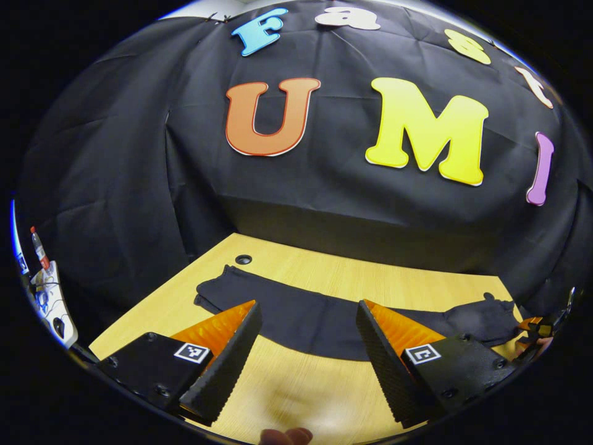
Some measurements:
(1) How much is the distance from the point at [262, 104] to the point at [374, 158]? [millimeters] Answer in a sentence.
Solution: The Euclidean distance from the point at [262, 104] to the point at [374, 158] measures 389 mm.
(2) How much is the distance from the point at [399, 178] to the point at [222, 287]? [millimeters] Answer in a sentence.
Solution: The Euclidean distance from the point at [399, 178] to the point at [222, 287] measures 573 mm.
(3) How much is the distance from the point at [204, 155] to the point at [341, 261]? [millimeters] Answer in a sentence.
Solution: The Euclidean distance from the point at [204, 155] to the point at [341, 261] measures 654 mm.
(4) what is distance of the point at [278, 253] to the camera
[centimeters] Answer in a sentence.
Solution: Along the camera's viewing axis, the point at [278, 253] is 69.3 cm out.
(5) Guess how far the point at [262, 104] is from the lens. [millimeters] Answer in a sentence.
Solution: Looking through the camera, the point at [262, 104] is about 511 mm away.
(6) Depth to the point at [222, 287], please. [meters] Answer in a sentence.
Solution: Seen from the camera, the point at [222, 287] lies at a depth of 0.471 m.
